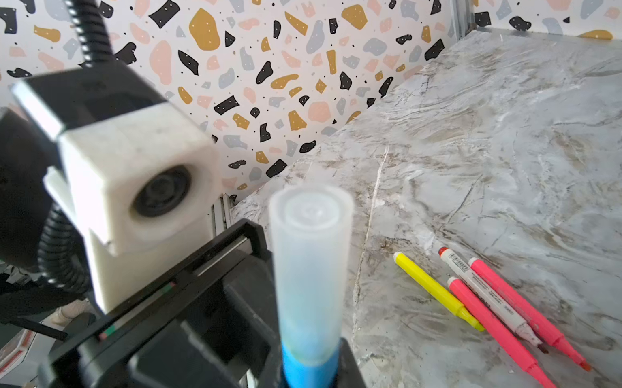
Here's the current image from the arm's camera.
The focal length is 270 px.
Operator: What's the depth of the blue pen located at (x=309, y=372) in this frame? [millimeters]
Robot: around 64 mm
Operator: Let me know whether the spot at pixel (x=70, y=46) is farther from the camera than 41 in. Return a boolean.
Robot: false
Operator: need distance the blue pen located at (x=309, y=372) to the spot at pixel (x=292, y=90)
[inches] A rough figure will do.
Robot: around 25 in
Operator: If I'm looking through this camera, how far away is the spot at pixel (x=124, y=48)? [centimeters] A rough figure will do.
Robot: around 51 cm
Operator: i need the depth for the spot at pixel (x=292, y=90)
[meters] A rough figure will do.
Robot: around 0.65 m
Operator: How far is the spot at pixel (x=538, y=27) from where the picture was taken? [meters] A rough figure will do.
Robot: around 0.55 m
